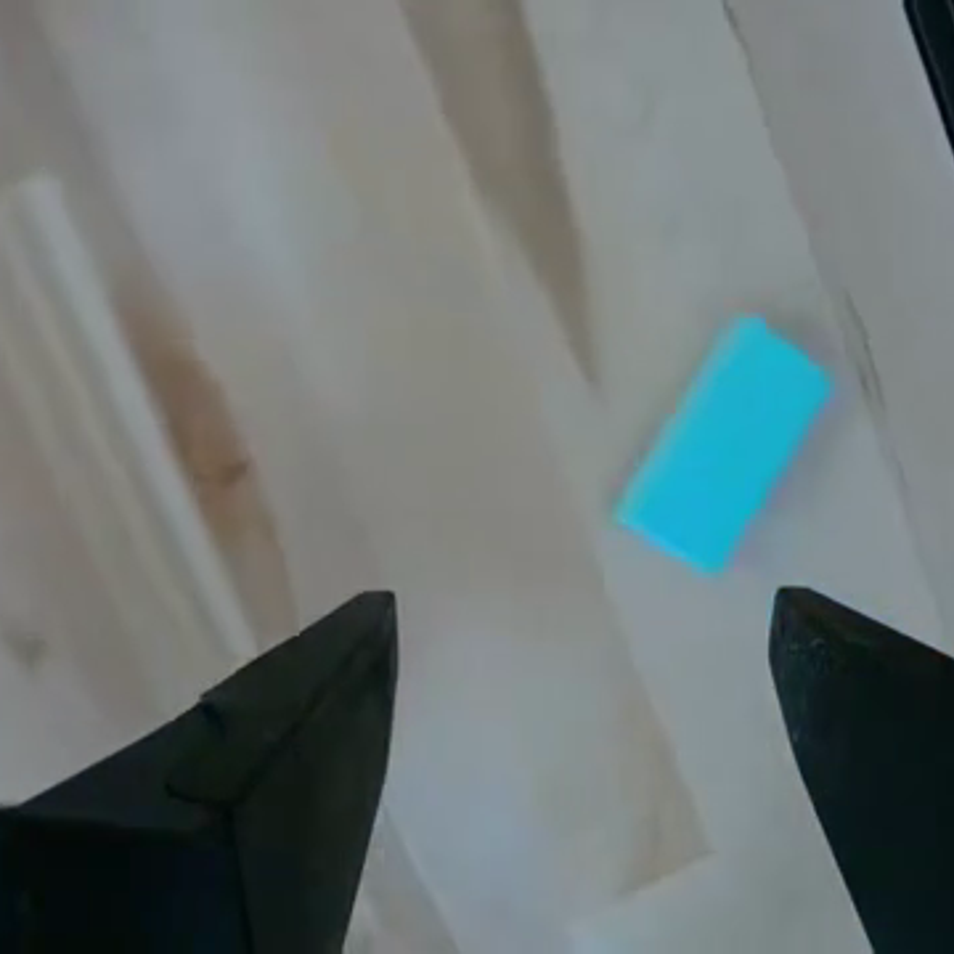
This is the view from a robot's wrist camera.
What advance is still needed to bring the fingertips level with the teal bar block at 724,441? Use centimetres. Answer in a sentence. Moving straight along its axis, the tool tip reaches the level of the teal bar block at 724,441 after 11.4 centimetres.
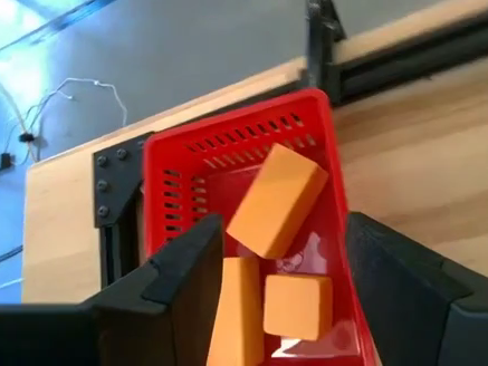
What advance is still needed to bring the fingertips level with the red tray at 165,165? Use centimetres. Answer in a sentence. Moving straight along its axis, the tool tip reaches the level of the red tray at 165,165 after 12.0 centimetres.
